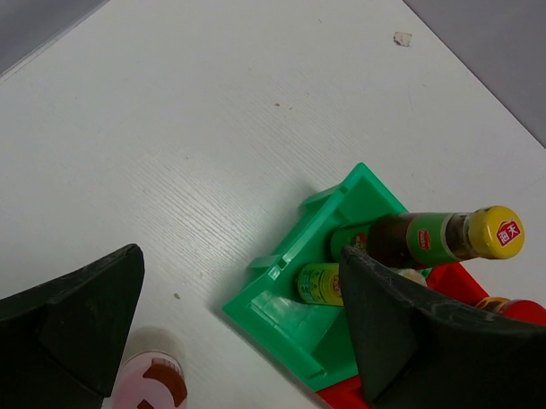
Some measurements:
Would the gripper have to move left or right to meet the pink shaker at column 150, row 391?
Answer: Left
